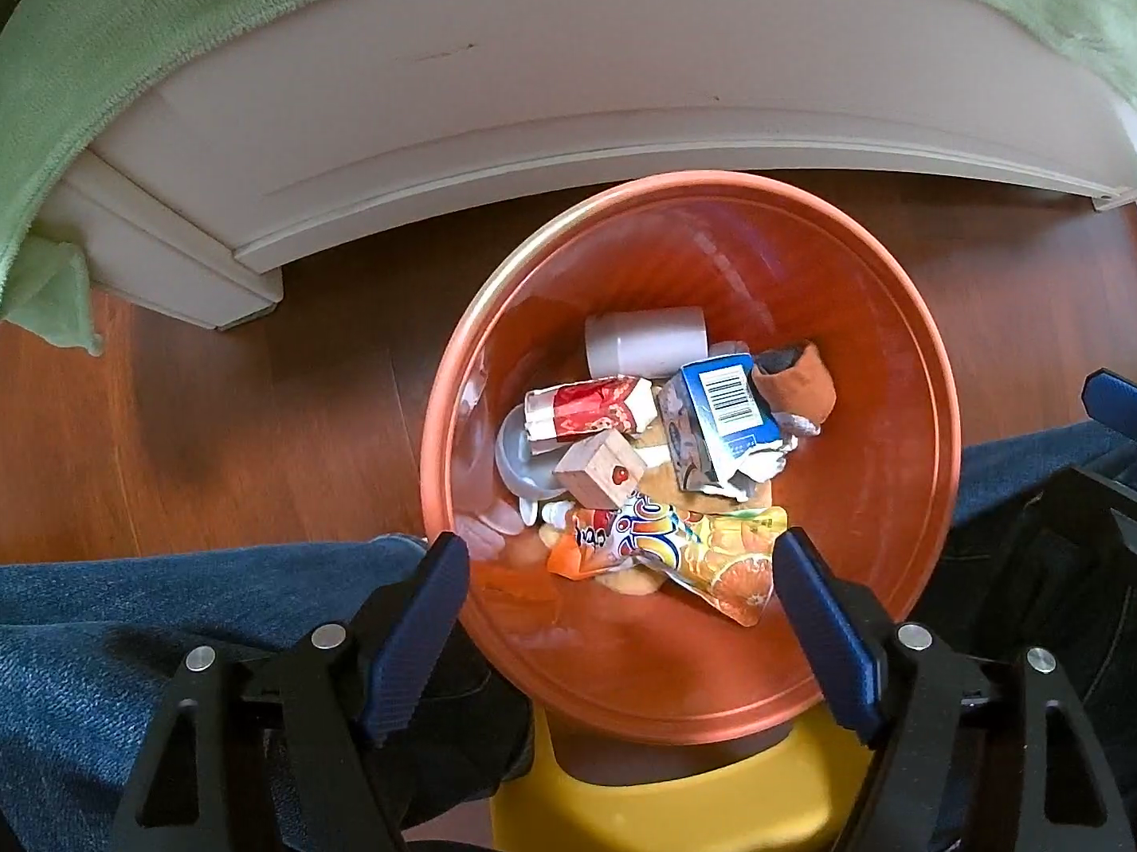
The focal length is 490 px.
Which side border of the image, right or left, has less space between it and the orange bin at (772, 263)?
right

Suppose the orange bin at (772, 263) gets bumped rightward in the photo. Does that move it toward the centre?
no

